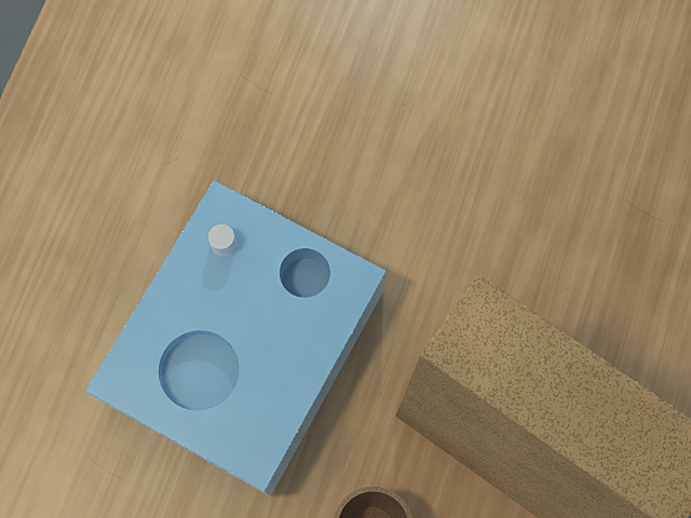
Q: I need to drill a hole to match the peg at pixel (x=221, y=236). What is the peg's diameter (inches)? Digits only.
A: 0.7
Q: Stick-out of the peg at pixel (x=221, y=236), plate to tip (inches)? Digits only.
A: 0.7
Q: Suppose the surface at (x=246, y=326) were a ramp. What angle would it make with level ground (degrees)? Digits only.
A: 0
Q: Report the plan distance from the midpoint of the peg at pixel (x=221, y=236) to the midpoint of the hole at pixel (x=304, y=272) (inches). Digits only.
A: 2.2
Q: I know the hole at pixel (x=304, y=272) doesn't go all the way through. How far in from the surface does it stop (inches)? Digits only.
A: 1.0
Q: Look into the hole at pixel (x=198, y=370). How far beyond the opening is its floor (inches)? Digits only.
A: 0.5
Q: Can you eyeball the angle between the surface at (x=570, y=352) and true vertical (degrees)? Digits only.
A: 90
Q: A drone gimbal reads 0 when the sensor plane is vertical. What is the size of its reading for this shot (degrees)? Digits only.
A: 75
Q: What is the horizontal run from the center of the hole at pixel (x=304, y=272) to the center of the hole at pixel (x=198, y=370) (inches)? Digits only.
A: 3.6
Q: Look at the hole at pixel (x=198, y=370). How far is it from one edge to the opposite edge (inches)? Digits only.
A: 2.0
